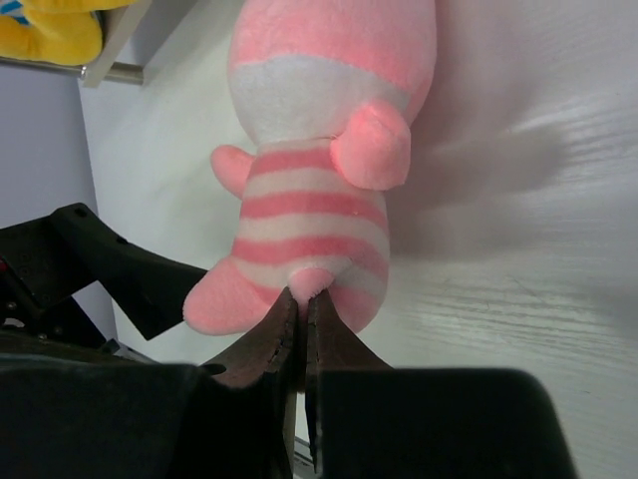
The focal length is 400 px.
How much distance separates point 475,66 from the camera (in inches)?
7.15

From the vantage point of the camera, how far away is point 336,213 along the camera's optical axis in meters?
0.146

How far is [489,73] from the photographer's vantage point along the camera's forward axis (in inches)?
6.96

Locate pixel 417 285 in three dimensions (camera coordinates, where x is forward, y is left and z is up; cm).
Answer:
(22.1, -5.4, -2.5)

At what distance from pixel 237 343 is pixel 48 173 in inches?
31.68

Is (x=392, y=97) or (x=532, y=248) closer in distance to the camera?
(x=392, y=97)

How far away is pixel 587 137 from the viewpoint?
0.152 m

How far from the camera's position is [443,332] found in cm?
21.2

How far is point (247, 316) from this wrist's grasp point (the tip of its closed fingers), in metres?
0.030

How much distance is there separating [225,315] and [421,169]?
0.411 ft

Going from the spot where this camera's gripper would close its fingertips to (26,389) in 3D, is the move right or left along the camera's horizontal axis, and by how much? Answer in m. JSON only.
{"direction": "left", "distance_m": 0.020}

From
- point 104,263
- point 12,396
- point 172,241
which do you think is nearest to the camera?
point 12,396

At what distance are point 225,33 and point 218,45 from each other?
0.015 meters

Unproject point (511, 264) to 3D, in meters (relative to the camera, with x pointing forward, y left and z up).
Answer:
(0.180, -0.088, -0.010)

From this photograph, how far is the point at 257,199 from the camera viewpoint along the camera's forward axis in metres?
0.155

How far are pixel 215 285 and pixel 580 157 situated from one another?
0.516 feet

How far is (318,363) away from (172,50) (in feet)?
1.442

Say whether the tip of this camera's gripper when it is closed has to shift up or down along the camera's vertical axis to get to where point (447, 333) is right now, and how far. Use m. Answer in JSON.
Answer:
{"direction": "down", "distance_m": 0.030}

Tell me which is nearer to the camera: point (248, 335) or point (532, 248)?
point (248, 335)

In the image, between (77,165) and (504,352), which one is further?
(77,165)

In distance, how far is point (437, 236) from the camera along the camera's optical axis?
0.208 m

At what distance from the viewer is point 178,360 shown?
51.7 centimetres

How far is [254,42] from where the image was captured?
0.145 meters

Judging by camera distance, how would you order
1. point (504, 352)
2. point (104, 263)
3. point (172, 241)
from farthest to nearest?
point (172, 241)
point (104, 263)
point (504, 352)

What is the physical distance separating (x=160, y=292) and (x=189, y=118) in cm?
23.5

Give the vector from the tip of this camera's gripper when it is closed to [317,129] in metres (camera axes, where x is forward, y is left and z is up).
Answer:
(0.000, -0.004, 0.062)

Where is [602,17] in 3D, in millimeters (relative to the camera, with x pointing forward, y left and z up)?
(144, -104, 83)
